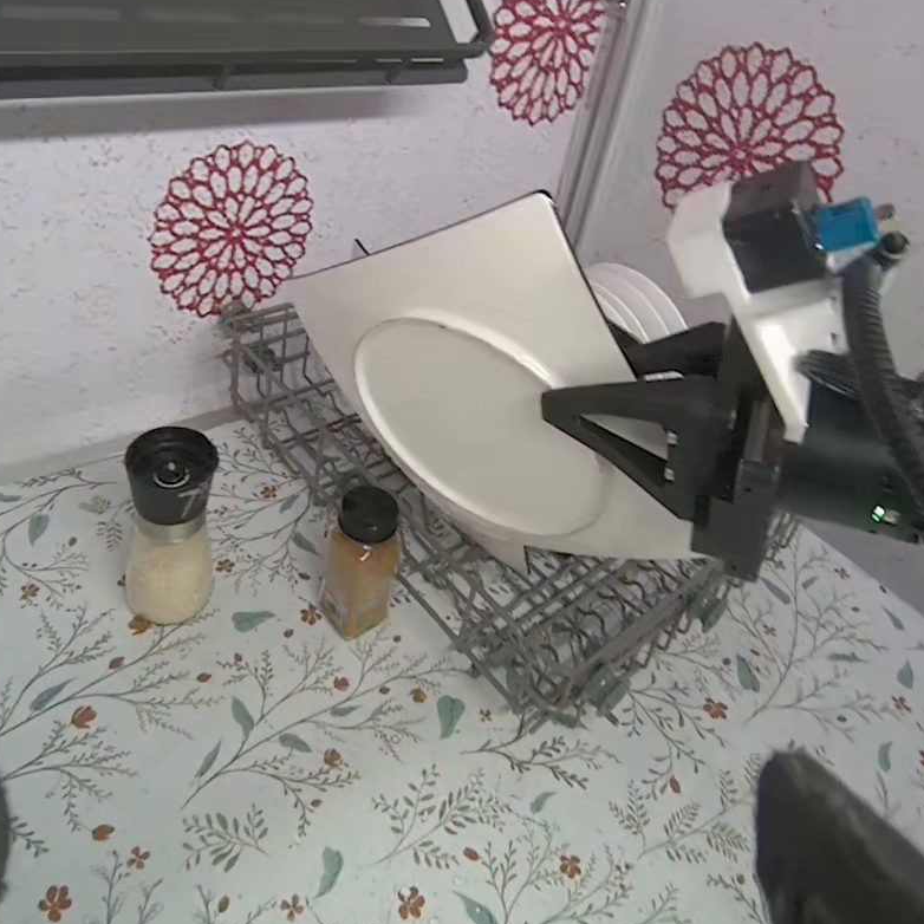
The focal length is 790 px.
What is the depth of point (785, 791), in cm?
8.9
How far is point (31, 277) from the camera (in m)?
0.66
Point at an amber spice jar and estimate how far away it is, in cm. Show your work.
Location: (359, 560)
Endpoints: (344, 637), (377, 484)
Size in pixels = sqrt((377 - 344)^2 + (637 - 484)^2) = 157 px
Physical size ≈ 11.4 cm
Depth = focal length * physical size / size in pixels = 790 * 11.4 / 157 = 57.4 cm
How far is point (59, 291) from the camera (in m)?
0.68
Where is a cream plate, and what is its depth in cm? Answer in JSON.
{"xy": [464, 431], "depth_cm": 42.5}
